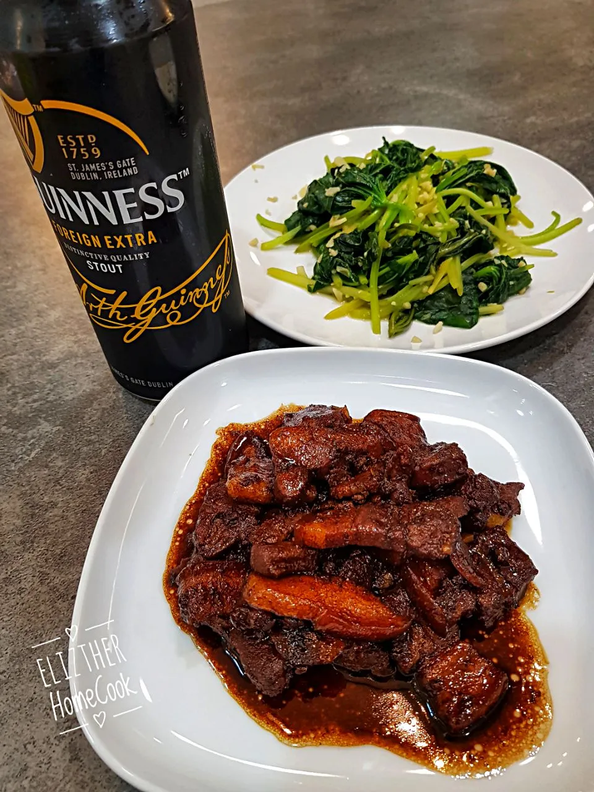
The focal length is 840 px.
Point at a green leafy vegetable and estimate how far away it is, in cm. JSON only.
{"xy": [412, 237], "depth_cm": 43.4}
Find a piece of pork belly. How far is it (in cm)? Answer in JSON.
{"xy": [386, 528], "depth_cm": 27.9}
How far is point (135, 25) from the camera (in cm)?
26.7
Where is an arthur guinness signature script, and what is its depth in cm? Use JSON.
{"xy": [158, 299], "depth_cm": 33.3}
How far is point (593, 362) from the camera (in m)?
0.401
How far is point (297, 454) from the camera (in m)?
0.304
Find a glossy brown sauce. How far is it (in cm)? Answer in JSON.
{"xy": [372, 699], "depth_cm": 28.0}
